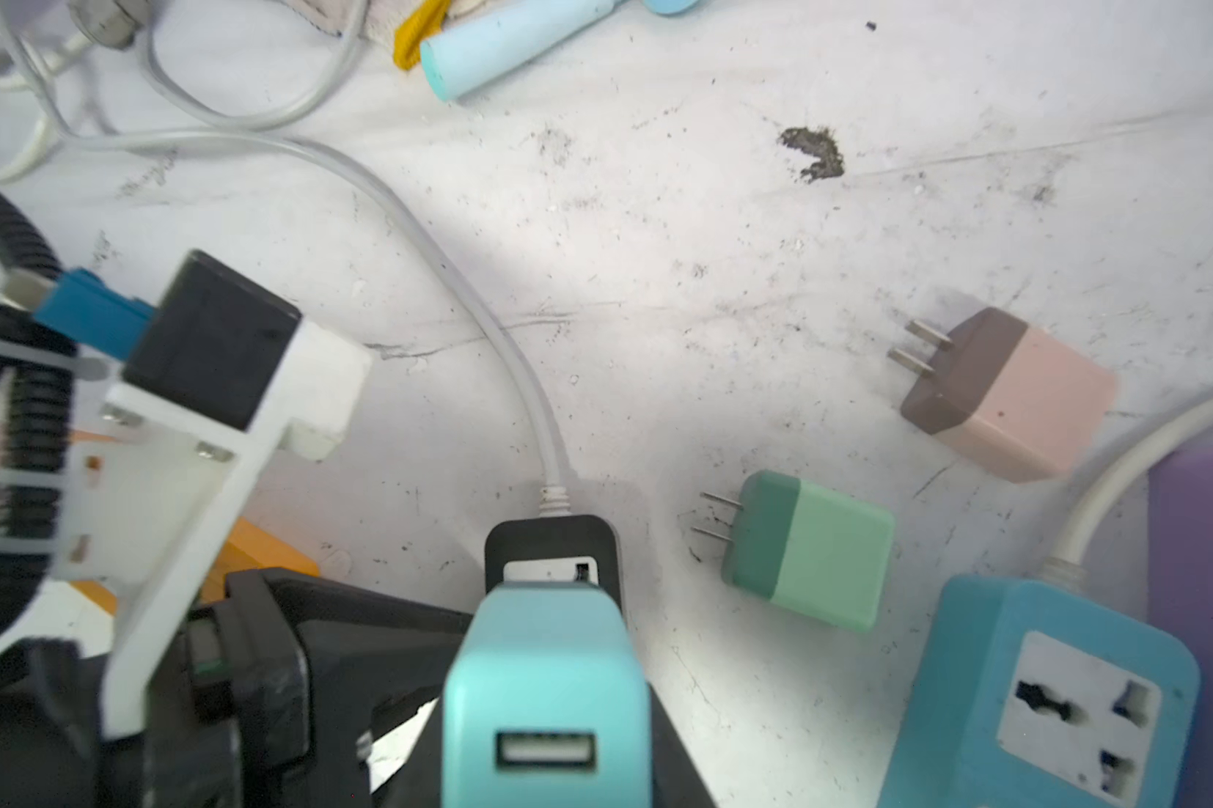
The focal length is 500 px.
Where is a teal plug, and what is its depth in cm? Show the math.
Location: (812, 539)
Edge pixels: (773, 602), (815, 484)
Span in pixels = √((815 - 773)² + (602 - 484)²) = 125 px
Physical span ≈ 4.0 cm
Distance = focal length × physical span / span in pixels = 500 × 4.0 / 125 = 16.0 cm
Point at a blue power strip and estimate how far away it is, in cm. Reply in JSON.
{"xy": [1042, 740], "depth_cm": 14.2}
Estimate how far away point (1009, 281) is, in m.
0.198
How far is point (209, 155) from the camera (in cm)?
29.7
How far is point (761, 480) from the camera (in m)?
0.177
